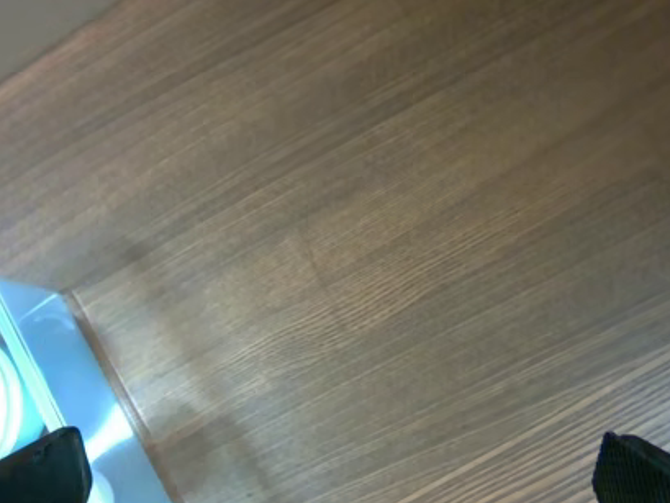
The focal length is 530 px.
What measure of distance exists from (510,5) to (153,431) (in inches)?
17.82

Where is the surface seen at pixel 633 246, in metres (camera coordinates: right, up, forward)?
(0.219, 0.004, 0.380)

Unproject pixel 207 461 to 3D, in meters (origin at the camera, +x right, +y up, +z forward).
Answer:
(-0.099, -0.164, 0.415)

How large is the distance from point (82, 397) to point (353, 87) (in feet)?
1.06

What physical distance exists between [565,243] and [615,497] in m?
0.33

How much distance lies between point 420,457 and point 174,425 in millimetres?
195

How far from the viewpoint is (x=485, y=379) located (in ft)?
1.26

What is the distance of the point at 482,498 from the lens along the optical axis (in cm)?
37.0

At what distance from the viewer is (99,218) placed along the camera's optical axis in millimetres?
474

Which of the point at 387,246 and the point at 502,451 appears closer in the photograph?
the point at 502,451

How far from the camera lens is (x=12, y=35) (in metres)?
0.49

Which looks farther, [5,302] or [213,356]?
[213,356]

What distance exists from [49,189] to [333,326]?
0.954ft

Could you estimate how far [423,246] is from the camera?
412 mm

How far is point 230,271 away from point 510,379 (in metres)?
0.23

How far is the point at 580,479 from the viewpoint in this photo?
0.36 m

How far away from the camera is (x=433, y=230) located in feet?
1.35

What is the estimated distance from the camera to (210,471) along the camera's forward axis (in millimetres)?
414

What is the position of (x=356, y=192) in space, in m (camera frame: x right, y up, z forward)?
(0.018, 0.048, 0.431)

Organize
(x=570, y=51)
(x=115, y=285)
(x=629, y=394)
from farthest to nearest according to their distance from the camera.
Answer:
(x=115, y=285) > (x=570, y=51) > (x=629, y=394)

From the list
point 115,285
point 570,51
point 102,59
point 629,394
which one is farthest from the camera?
point 102,59

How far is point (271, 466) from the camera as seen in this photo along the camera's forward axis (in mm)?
405
